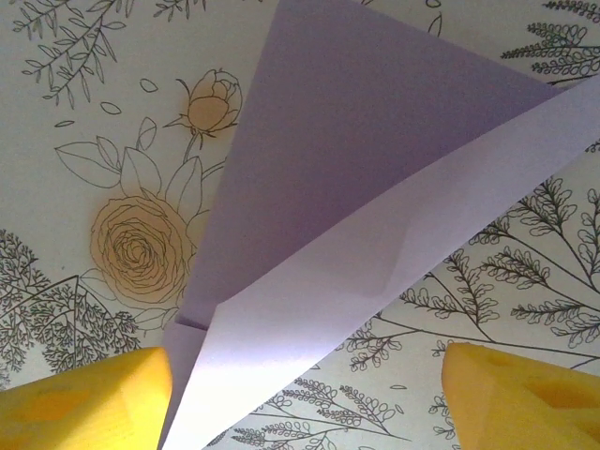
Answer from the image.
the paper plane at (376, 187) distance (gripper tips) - 51 mm
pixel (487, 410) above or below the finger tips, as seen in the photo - below
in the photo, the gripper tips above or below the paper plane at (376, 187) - below
